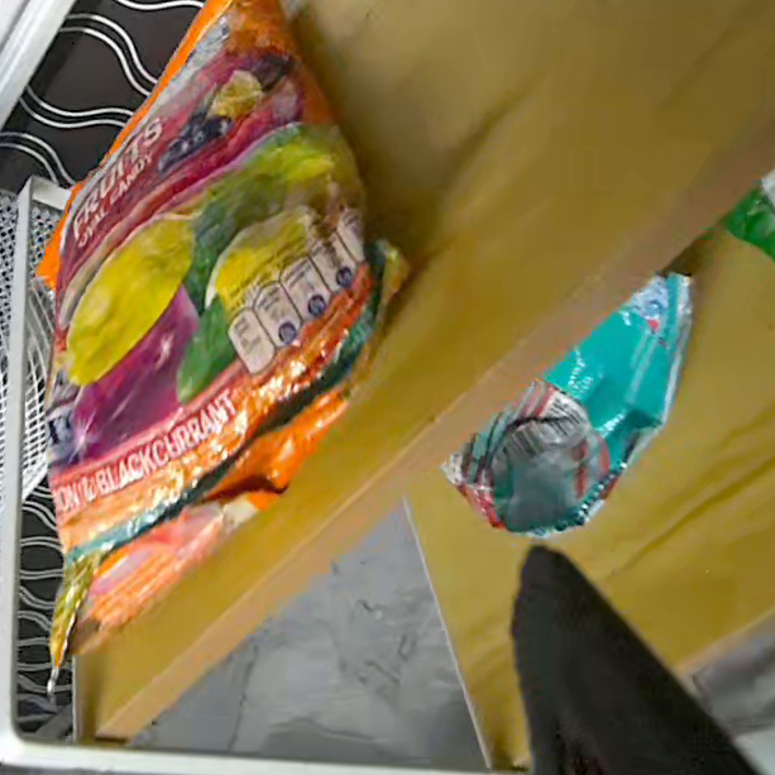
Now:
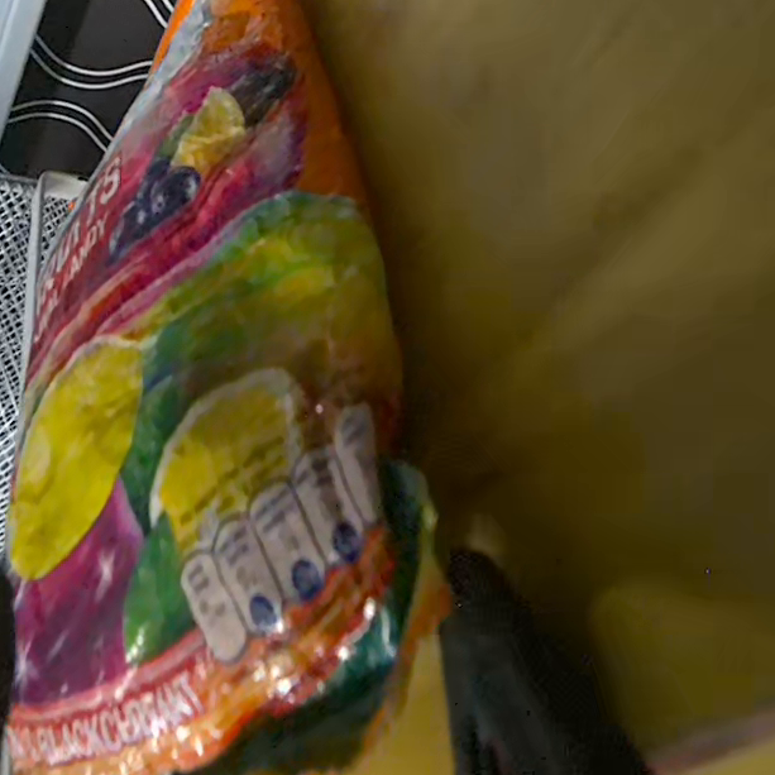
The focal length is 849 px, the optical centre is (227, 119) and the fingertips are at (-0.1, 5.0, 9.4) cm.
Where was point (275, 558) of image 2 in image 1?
[297, 299]
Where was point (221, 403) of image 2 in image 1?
[258, 230]
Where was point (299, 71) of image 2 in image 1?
[297, 63]
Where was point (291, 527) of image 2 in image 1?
[308, 279]
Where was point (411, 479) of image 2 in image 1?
[382, 244]
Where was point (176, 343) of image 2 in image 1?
[219, 209]
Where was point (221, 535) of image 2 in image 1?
[260, 296]
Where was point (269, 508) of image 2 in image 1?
[294, 272]
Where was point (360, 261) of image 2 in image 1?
[346, 154]
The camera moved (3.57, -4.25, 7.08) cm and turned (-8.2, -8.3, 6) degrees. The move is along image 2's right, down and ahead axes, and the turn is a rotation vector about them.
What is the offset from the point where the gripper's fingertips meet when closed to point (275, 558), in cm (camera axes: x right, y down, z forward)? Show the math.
In image 1: (297, 299)
Lens distortion: small
Without the rotation = (297, 299) rotated by (8.2, 8.3, -6) degrees = (433, 163)
Shift in y = 163 − 558 = -395 px
Pixels from centre = 163 − 119 = 44 px
Depth = (focal length × move down − pixels from centre × move ahead) ÷ shift = (849 × (-4.25) − 44 × 7.08) ÷ (-395) = (-3608.25 − 311.52) ÷ (-395) = -3919.77 ÷ (-395) = 9.9 cm
Right of the camera ≈ 0.6 cm
Down from the camera ≈ 4.8 cm
Offset = (right, down, depth) − fingertips = (0.6, 4.8, 9.9) − (-0.1, 5.0, 9.4) = (0.7, -0.2, 0.5) cm
Would the fingertips close on that exact spot? maybe
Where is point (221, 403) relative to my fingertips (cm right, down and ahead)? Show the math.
In image 1: (258, 230)
Lens distortion: small
Without the rotation = (258, 230) rotated by (8.2, 8.3, -6) degrees = (387, 98)
Shift in y = 98 − 403 = -305 px
Pixels from centre = 98 − 119 = -21 px
Depth = (focal length × move down − pixels from centre × move ahead) ÷ shift = (849 × (-4.25) − (-21) × 7.08) ÷ (-305) = (-3608.25 − (-148.68)) ÷ (-305) = -3459.57 ÷ (-305) = 11.3 cm
Right of the camera ≈ -0.1 cm
Down from the camera ≈ 3.6 cm
Offset = (right, down, depth) − fingertips = (-0.1, 3.6, 11.3) − (-0.1, 5.0, 9.4) = (0.0, -1.4, 1.9) cm
Would the fingertips close on that exact spot? no
